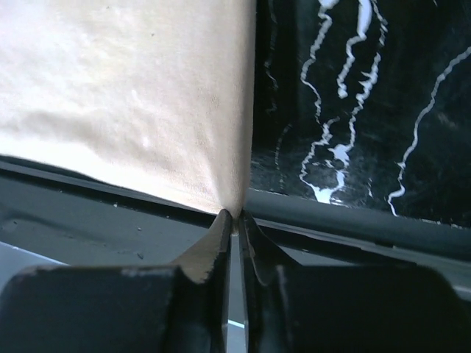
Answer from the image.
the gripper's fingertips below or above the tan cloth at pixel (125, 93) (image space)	Below.
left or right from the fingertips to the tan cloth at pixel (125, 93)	Left.
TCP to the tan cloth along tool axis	6 cm.
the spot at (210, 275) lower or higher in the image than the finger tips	Lower.
